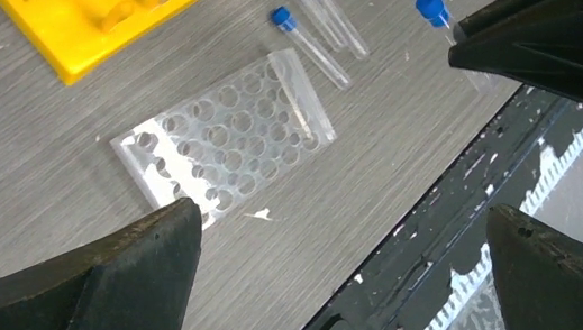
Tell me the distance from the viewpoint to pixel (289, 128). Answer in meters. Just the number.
0.375
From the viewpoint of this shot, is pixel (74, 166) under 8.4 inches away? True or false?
false
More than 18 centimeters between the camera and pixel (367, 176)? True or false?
true
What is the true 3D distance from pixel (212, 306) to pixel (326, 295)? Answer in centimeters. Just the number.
9.8
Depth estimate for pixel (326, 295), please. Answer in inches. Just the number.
16.3
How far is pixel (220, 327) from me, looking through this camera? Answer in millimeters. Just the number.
375
